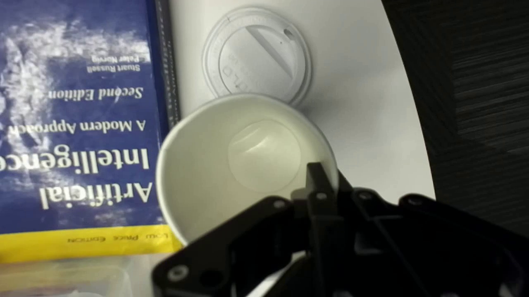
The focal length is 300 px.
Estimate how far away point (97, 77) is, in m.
0.20
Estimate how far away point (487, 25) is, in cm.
102.6
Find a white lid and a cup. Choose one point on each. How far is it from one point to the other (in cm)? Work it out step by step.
White lid: at (256, 58), depth ≈ 24.1 cm
Cup: at (239, 149), depth ≈ 21.7 cm
Gap across the image ≈ 7.3 cm
Depth gap = 24.1 − 21.7 = 2.4 cm
Straight-line distance = √(gap across the image² + depth gap²) = √(7.3² + 2.4²) = 7.7 cm
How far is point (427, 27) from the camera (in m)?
1.01
